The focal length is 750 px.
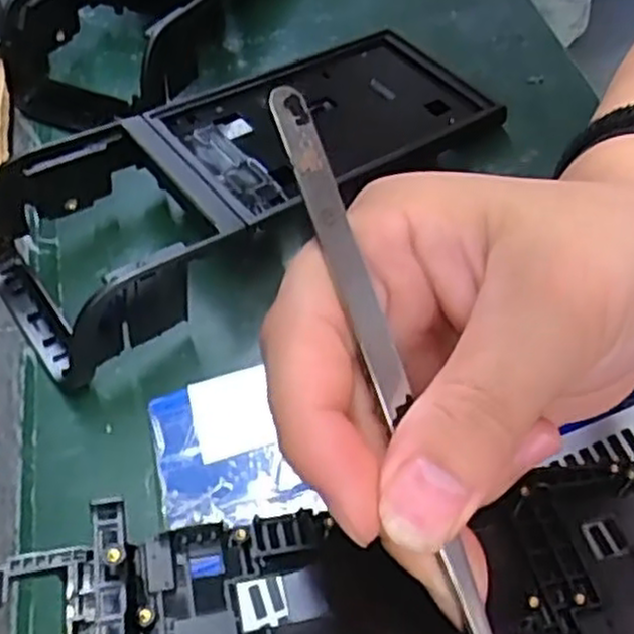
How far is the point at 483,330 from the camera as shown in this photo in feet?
0.470

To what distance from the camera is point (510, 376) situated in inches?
5.42

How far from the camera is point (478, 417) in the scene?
5.41 inches

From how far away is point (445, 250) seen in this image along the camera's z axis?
5.99 inches

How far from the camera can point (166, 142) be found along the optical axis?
28.3cm

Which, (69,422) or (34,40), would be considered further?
(34,40)

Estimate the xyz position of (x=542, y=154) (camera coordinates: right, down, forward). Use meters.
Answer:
(0.102, -0.073, 0.328)

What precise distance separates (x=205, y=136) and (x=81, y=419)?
0.117 meters

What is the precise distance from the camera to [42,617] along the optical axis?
0.233m

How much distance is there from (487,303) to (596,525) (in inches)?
2.96

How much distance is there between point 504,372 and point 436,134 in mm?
191

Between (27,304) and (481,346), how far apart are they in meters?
0.203

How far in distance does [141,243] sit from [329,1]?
18.2 centimetres

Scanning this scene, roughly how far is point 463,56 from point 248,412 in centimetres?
21.9

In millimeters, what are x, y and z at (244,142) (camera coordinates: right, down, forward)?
(-29, -70, 296)

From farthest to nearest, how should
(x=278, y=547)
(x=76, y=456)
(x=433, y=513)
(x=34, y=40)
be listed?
(x=34, y=40) > (x=76, y=456) > (x=278, y=547) > (x=433, y=513)

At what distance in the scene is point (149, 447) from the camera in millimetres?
258

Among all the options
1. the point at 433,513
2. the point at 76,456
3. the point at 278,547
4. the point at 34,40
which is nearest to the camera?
the point at 433,513

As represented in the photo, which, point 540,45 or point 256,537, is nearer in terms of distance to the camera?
point 256,537

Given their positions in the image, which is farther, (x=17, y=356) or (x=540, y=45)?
(x=540, y=45)

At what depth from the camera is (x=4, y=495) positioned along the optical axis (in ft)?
0.833

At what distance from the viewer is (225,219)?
26.0 cm

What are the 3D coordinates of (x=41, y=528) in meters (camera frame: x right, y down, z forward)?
(-0.087, 0.066, 0.247)
